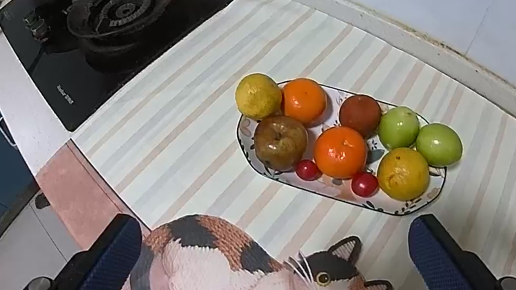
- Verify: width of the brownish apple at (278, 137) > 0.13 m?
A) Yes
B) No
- B
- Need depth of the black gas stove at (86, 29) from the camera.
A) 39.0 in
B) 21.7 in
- B
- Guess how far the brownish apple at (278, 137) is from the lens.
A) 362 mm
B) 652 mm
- A
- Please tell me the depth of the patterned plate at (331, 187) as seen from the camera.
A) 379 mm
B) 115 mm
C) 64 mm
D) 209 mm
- A
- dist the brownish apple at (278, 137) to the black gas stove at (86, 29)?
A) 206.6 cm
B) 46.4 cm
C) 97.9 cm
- B
